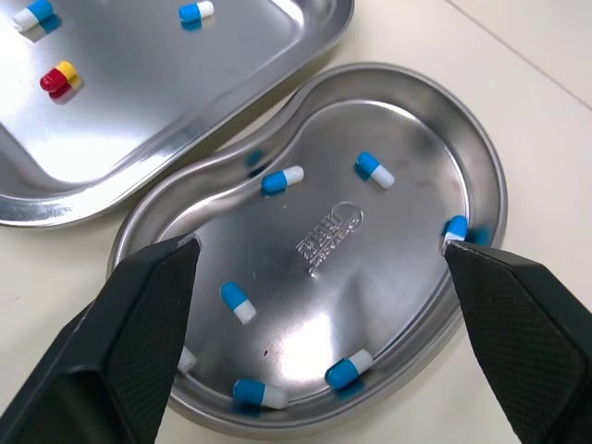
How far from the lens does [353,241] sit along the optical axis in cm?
16.7

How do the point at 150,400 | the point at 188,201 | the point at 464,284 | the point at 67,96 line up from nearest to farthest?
1. the point at 150,400
2. the point at 464,284
3. the point at 188,201
4. the point at 67,96

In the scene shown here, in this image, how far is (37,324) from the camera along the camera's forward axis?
5.44 inches

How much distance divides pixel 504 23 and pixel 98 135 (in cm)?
25.2

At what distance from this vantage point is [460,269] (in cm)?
9.4

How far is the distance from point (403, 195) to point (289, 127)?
64mm

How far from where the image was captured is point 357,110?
0.185 meters

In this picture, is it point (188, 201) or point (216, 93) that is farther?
point (216, 93)

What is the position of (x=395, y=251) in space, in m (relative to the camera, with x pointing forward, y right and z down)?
(0.167, 0.045, 0.012)

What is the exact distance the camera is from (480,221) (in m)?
0.165

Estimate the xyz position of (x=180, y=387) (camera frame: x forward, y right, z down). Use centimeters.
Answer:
(12.1, -3.9, 5.4)

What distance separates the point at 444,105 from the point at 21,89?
0.205 metres

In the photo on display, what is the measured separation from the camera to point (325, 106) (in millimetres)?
181

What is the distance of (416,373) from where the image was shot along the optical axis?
13.1 cm

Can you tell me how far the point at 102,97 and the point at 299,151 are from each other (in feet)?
0.330

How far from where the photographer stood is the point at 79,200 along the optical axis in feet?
0.437

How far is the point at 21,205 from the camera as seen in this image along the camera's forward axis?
0.131 metres

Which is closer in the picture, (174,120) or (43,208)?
(43,208)

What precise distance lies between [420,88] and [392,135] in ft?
0.087

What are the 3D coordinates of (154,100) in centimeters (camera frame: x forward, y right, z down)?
(17.9, -7.2, -6.2)

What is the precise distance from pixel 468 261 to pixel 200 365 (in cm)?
10.2

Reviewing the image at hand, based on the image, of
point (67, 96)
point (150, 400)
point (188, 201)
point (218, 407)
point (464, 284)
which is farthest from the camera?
point (67, 96)

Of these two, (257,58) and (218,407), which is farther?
(257,58)
